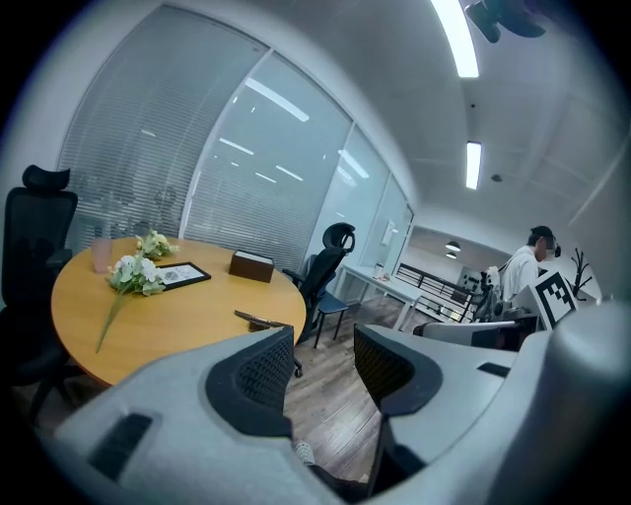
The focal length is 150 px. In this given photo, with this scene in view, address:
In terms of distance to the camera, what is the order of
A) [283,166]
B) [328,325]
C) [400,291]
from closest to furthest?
[283,166] < [400,291] < [328,325]

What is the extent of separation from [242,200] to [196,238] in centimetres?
41.1

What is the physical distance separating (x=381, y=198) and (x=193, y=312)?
95.99 inches

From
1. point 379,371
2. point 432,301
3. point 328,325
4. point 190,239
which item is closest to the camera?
point 379,371

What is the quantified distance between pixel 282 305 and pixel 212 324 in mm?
269

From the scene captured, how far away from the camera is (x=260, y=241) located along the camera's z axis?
116.0cm

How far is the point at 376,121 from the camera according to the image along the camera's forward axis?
5.120ft

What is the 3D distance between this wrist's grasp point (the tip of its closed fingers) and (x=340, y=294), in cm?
211.7

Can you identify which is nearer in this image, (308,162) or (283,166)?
(283,166)

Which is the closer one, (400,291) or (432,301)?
(400,291)

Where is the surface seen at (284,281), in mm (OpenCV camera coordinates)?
(-186, 157, 779)

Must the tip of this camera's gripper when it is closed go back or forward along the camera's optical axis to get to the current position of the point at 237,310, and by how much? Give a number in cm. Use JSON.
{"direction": "forward", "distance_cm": 30.4}

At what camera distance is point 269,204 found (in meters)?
1.110

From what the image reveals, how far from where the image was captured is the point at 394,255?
327.2 centimetres

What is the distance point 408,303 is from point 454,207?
126.71 inches

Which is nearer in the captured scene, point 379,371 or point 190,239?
point 379,371

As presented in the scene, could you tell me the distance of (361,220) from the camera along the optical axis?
6.430 ft

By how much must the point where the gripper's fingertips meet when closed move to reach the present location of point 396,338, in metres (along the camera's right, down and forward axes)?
(0.037, -0.004, -0.037)

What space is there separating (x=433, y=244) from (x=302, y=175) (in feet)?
14.851

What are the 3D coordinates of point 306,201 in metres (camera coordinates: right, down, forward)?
(-0.118, -0.464, 1.315)

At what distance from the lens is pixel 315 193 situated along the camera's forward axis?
135.4cm

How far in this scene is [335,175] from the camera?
1.433 meters

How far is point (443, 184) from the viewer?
9.349 feet

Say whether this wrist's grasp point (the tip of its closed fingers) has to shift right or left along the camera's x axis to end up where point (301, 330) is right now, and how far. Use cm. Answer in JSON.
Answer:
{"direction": "left", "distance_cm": 6.5}

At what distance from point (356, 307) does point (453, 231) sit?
292.0cm

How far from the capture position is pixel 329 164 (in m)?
1.341

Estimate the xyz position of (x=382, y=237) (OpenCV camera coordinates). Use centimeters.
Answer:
(111.9, -27.1, 252.2)
